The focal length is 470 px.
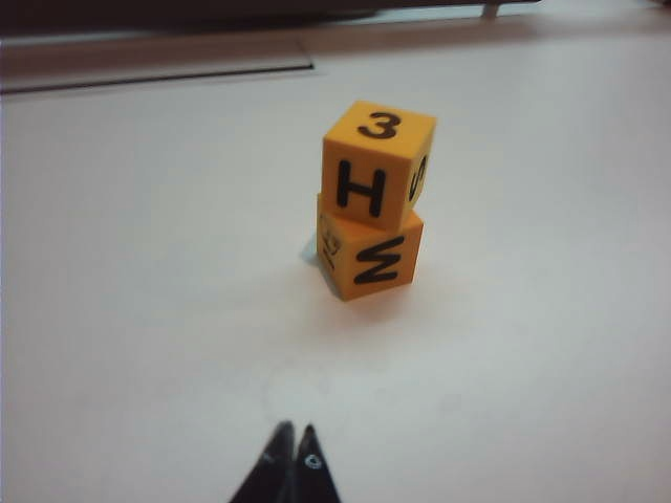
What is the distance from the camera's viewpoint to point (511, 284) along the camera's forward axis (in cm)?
32.0

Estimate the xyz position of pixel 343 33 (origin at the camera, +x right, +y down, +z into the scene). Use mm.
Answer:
(-2, -309, 671)

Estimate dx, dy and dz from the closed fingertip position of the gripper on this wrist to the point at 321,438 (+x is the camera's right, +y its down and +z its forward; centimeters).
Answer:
(-0.2, 5.4, 14.0)

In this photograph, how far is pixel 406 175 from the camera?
24.9 cm

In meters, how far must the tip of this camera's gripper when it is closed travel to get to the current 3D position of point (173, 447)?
0.163

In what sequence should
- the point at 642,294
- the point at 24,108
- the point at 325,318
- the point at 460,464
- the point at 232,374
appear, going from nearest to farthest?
the point at 460,464 → the point at 232,374 → the point at 325,318 → the point at 642,294 → the point at 24,108

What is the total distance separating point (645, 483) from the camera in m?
0.224

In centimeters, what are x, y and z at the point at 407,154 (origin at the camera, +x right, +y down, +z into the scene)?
(3.2, -5.1, 24.5)

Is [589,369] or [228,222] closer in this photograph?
[589,369]

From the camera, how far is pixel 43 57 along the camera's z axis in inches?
22.30

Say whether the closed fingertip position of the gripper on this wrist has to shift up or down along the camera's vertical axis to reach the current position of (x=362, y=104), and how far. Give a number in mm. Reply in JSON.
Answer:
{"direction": "up", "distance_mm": 127}

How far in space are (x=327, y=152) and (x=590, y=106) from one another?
1.333 ft

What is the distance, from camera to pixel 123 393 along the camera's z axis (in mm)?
250

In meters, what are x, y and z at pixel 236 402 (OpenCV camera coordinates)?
(-0.056, 0.078, 0.248)

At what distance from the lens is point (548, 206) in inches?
15.23

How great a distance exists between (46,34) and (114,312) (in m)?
0.505

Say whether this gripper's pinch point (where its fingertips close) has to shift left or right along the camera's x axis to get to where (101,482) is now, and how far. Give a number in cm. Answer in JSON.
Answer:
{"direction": "left", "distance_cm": 10.1}

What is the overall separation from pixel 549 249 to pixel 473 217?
0.198 ft

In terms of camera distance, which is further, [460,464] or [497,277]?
[497,277]

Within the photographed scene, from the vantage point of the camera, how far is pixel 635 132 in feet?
1.598

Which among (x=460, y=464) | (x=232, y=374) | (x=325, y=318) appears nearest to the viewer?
(x=460, y=464)

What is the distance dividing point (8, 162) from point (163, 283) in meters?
0.214

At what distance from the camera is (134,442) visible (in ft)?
0.756

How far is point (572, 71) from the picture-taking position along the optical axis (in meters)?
0.602

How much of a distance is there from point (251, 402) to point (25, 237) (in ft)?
0.708

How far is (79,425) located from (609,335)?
0.299 m

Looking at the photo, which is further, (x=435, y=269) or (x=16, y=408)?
(x=435, y=269)
